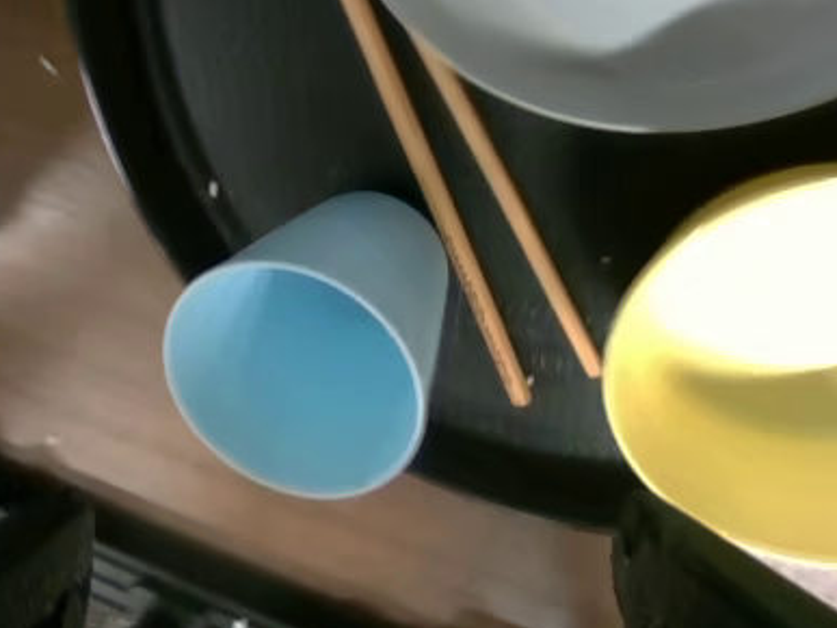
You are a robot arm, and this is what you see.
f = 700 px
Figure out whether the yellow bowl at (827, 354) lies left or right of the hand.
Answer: Right.
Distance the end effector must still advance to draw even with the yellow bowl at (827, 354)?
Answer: Roughly 12.2 centimeters.
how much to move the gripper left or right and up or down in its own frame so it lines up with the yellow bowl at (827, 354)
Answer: 15.4 centimeters to the right, 4.8 centimeters down.
